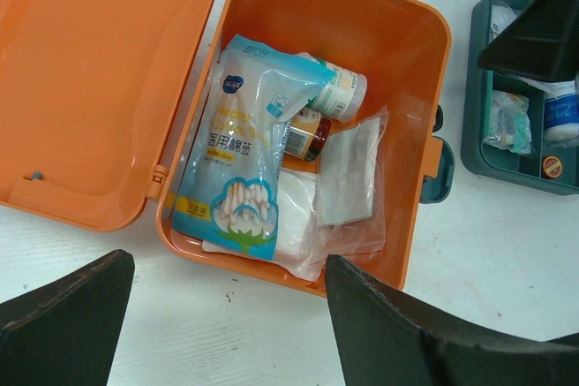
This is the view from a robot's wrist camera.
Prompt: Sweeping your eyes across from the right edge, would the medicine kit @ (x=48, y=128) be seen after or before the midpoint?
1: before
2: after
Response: 2

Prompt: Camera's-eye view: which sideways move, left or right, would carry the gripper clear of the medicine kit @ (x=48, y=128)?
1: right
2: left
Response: 1

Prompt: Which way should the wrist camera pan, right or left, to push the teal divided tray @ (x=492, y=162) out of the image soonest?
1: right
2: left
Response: 2

